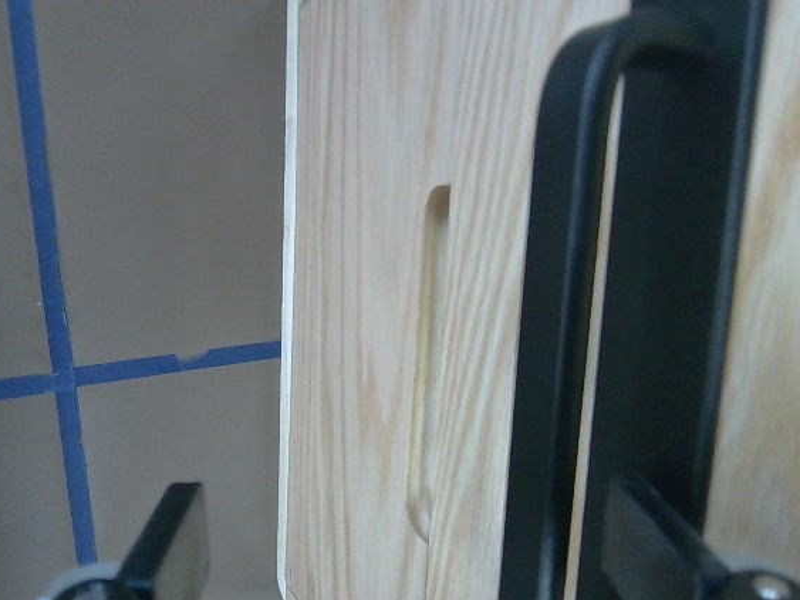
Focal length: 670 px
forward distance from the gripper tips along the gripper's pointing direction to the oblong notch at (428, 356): 3 inches
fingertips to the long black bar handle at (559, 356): 2 inches
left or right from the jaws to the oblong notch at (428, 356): Right
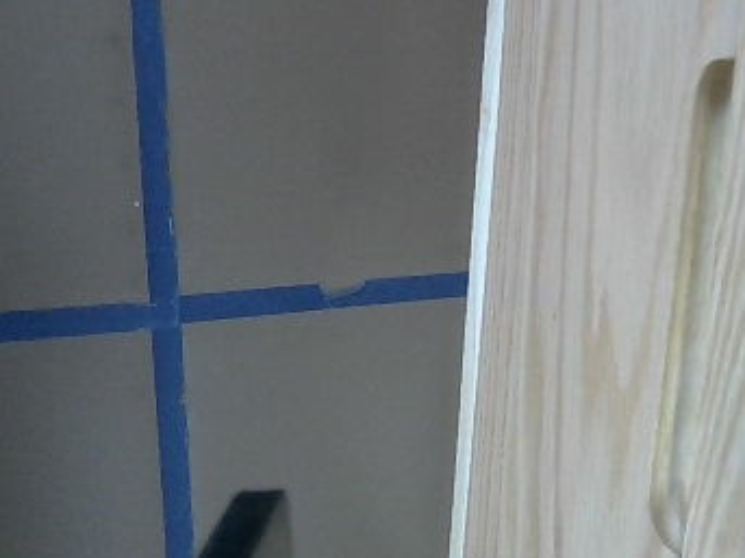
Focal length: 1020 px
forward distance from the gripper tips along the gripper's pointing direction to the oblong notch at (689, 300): 4 inches
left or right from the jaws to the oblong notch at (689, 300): Right
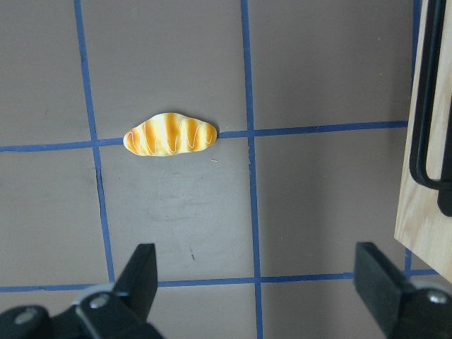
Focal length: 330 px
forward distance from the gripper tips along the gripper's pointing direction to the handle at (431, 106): 4 inches
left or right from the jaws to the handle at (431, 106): Right
